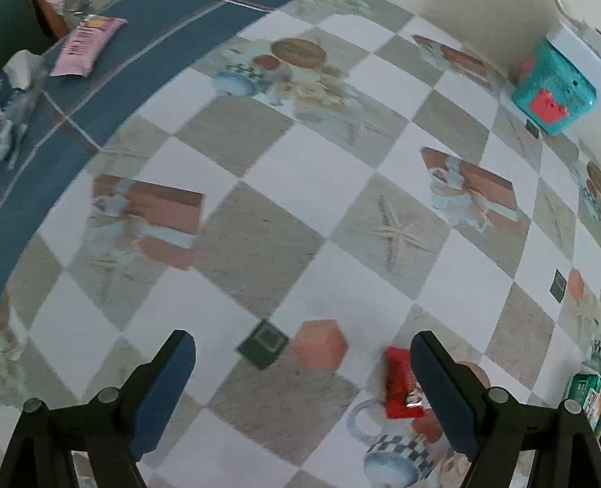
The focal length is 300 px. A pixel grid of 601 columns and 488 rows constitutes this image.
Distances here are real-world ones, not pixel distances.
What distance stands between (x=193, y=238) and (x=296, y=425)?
0.414 ft

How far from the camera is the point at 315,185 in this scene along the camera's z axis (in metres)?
0.189

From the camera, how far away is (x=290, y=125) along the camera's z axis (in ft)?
0.660

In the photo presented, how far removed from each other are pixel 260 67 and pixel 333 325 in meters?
0.209

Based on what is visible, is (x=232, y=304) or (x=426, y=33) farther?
(x=426, y=33)

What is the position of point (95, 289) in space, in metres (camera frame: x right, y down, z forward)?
(-0.133, 0.028, 0.157)

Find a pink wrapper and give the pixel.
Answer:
[84,45]

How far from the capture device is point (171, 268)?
6.53 inches

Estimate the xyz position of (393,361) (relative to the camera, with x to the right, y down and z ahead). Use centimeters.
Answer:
(5.4, 6.7, 15.5)

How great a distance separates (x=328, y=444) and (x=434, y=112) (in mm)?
260

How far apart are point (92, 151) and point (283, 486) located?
0.273m

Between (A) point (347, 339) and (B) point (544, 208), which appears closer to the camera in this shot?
(A) point (347, 339)

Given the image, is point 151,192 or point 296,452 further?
point 151,192

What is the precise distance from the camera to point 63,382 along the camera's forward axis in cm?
13.6

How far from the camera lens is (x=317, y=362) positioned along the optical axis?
0.516 feet

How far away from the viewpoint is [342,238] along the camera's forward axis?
0.589 ft

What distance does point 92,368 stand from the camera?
14.2 centimetres

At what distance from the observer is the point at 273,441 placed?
141 mm

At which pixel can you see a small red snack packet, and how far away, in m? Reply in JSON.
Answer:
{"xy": [401, 386], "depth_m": 0.145}
